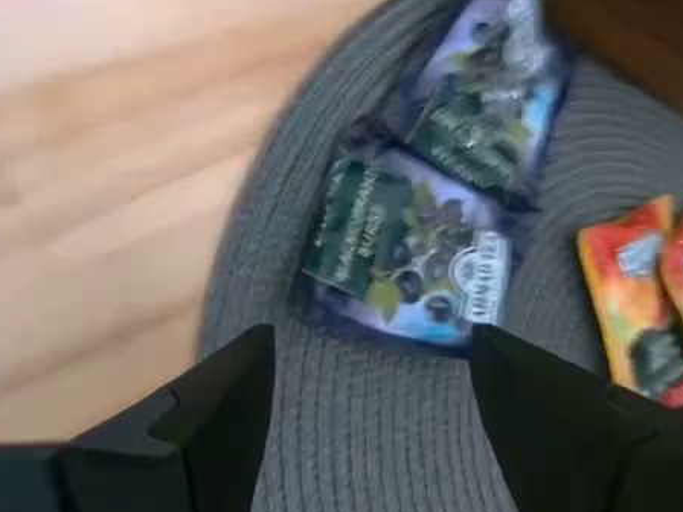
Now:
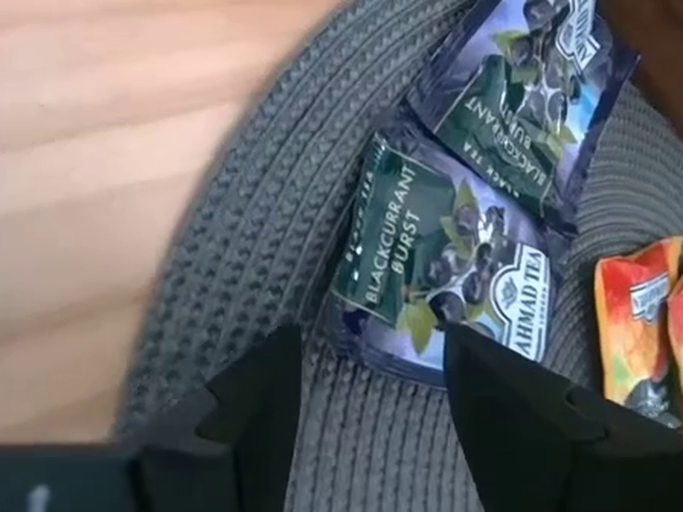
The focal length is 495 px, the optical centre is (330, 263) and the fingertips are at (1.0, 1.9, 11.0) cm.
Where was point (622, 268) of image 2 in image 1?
[608, 233]
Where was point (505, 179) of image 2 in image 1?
[472, 174]
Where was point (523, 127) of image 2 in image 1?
[483, 129]
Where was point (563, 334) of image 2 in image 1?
[542, 296]
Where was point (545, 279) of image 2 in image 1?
[500, 258]
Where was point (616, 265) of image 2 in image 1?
[601, 232]
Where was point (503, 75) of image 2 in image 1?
[459, 89]
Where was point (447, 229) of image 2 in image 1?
[407, 219]
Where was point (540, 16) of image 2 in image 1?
[482, 37]
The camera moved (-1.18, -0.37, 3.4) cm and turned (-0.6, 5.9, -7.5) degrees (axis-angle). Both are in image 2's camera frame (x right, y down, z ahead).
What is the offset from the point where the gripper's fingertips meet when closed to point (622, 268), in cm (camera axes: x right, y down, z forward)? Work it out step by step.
Match in image 1: (608, 233)
Lens distortion: small
Corrected for the turn = (608, 233) rotated by (0.6, -5.9, 7.5) degrees = (546, 261)
Disparity in x = 546 - 622 = -76 px
Pixels from centre = 546 - 330 = 216 px
Depth = (focal length · move right - pixels from centre · move ahead) / disparity = (495 · (-1.18) - 216 · 3.4) / (-76) = (-584.1 - 734.4) / (-76) = -1318.5 / (-76) = 17.3 cm
Right of the camera = (x - centre x) · depth / focal length = (622 - 330) · 17.3 / 495 = 10.2 cm
Down from the camera = (y - centre y) · depth / focal length = (268 - 263) · 17.3 / 495 = 0.2 cm
Offset = (right, down, depth) - fingertips = (10.2, 0.2, 17.3) - (1.0, 1.9, 11.0) = (9.2, -1.7, 6.3) cm
Between the fingers? no
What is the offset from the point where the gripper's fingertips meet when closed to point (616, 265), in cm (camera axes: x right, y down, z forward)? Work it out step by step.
Match in image 1: (601, 232)
Lens distortion: small
Corrected for the turn = (601, 232) rotated by (0.6, -5.9, 7.5) degrees = (540, 259)
Disparity in x = 540 - 616 = -76 px
Pixels from centre = 540 - 330 = 210 px
Depth = (focal length · move right - pixels from centre · move ahead) / disparity = (495 · (-1.18) - 210 · 3.4) / (-76) = (-584.1 - 714) / (-76) = -1298.1 / (-76) = 17.1 cm
Right of the camera = (x - centre x) · depth / focal length = (616 - 330) · 17.1 / 495 = 9.9 cm
Down from the camera = (y - centre y) · depth / focal length = (265 - 263) · 17.1 / 495 = 0.1 cm
Offset = (right, down, depth) - fingertips = (9.9, 0.1, 17.1) - (1.0, 1.9, 11.0) = (8.9, -1.8, 6.1) cm
Between the fingers? no
